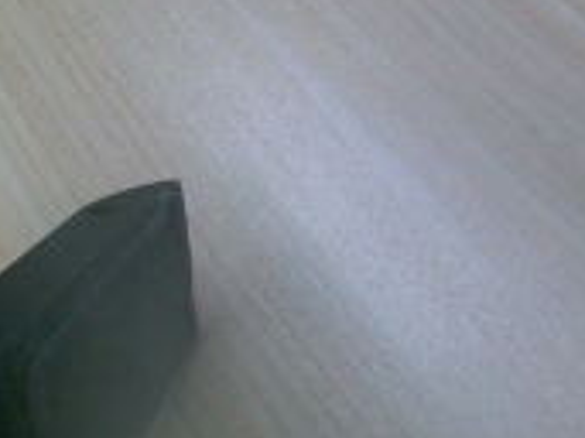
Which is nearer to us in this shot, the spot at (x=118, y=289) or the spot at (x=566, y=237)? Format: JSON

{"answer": "spot at (x=118, y=289)"}

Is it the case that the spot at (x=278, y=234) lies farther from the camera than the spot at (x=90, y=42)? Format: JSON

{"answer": false}

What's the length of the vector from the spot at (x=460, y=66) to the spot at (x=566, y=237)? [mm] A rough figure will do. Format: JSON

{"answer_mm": 34}

